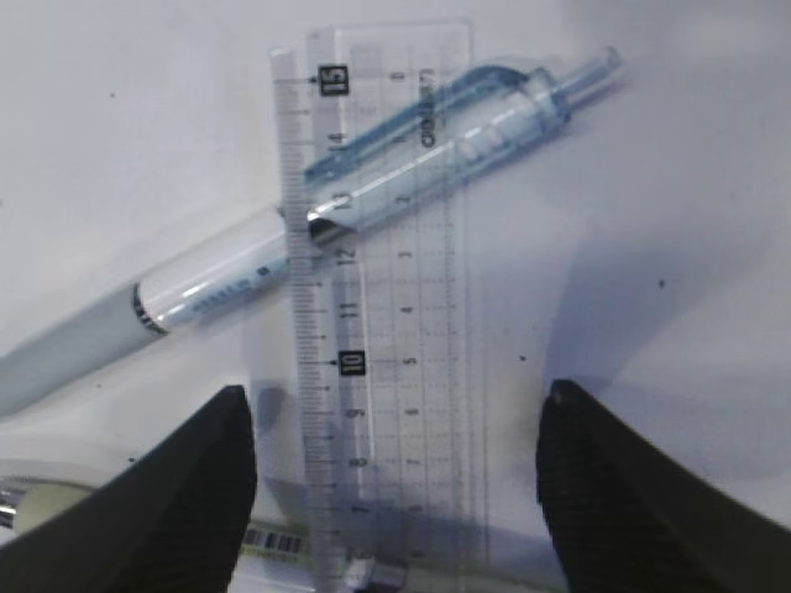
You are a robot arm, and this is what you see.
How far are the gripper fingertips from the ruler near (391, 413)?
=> About 0.5 cm
